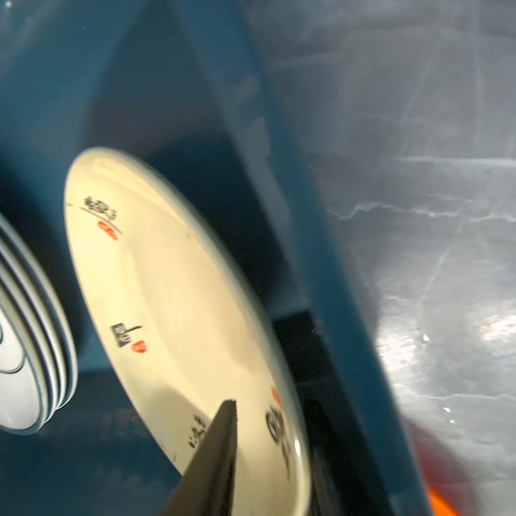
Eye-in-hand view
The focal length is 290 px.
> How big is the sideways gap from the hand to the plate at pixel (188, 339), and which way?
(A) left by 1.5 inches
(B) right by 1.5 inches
(A) left by 1.5 inches
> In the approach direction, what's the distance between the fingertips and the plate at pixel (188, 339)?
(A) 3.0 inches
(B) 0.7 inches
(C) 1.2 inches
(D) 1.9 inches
(D) 1.9 inches
